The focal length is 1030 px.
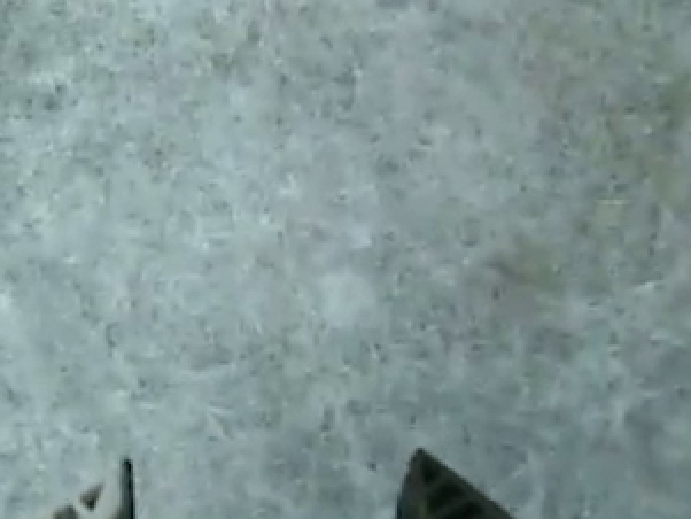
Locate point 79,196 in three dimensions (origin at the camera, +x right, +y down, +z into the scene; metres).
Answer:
(-0.045, -0.011, 0.174)

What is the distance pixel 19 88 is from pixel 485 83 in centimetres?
8.1

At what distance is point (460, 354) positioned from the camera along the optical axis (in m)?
0.173

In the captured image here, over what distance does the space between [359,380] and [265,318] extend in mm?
19

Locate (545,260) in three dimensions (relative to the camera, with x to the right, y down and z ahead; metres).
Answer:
(0.033, 0.000, 0.178)

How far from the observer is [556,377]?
0.568ft

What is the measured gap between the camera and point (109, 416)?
0.540 feet

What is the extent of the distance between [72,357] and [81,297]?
0.40 inches

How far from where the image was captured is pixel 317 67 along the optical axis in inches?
7.23

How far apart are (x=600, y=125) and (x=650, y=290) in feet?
0.098

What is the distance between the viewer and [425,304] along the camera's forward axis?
174 mm

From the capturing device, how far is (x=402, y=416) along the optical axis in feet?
0.555

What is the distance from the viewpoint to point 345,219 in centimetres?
17.7

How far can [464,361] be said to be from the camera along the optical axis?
172 mm

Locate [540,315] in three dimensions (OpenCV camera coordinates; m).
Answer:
(0.032, 0.009, 0.176)

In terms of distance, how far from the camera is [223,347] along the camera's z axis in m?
0.169

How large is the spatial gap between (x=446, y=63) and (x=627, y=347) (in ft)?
0.189

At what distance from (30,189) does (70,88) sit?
1.9 cm
